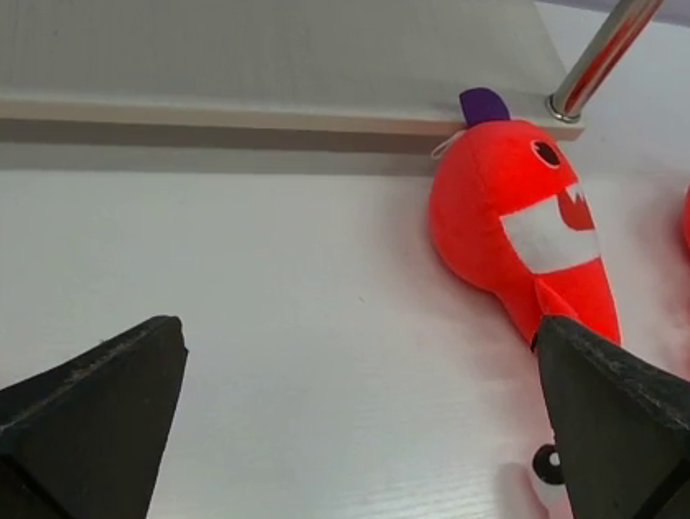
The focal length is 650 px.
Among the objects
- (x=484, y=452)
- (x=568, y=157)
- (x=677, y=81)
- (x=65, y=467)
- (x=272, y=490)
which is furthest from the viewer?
(x=677, y=81)

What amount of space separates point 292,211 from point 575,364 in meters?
0.349

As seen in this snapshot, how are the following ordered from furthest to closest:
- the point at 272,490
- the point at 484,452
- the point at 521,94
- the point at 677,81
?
the point at 677,81 → the point at 521,94 → the point at 484,452 → the point at 272,490

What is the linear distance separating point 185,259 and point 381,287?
0.425 ft

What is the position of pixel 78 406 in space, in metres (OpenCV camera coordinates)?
(-0.041, 0.023, 0.103)

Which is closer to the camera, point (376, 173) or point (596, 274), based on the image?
point (596, 274)

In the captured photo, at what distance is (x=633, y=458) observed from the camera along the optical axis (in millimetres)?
92

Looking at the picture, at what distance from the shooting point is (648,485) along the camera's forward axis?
86mm

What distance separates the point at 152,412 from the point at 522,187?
0.991 feet

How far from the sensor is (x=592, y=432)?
0.110 m

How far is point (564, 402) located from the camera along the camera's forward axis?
0.128 metres

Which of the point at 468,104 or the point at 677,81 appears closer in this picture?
the point at 468,104

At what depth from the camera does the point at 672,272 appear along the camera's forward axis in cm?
51.6

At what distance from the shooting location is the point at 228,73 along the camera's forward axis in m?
0.418

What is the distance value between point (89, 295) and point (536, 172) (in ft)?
0.914

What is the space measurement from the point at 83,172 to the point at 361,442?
25.0cm

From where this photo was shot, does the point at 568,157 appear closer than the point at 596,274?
No

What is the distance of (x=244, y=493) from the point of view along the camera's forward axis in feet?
1.153

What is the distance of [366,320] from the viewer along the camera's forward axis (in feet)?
1.392

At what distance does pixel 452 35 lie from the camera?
498 mm

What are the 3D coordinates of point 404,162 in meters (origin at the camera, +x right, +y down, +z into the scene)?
(0.047, -0.076, 0.506)

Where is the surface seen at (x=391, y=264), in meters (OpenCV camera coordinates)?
(0.033, 0.003, 0.452)

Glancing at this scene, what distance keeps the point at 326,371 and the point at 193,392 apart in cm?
8.0
